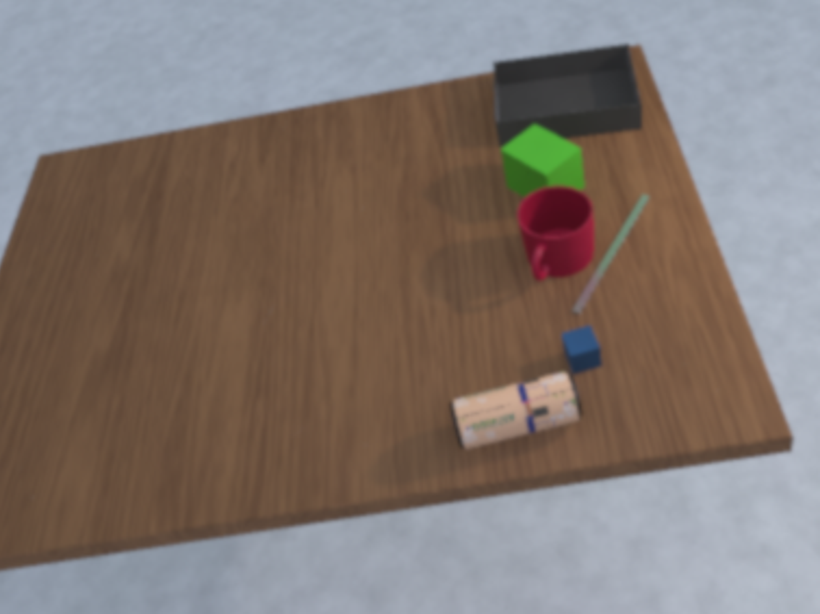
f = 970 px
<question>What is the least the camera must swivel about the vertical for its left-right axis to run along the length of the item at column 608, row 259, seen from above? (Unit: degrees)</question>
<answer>58 degrees</answer>
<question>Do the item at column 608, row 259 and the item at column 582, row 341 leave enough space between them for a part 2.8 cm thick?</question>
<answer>yes</answer>
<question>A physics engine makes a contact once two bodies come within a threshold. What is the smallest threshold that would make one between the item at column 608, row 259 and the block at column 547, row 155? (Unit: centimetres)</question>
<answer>7.8 cm</answer>
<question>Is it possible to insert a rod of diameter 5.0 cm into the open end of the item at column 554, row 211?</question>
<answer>yes</answer>
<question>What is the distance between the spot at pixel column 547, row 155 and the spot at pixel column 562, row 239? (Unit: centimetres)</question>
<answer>15.6 cm</answer>
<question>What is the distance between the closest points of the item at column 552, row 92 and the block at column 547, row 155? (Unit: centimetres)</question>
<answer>4.3 cm</answer>
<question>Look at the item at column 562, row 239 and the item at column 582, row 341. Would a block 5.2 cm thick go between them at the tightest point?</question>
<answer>yes</answer>
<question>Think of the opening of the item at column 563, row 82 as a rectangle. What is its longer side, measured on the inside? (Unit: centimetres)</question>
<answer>19.8 cm</answer>
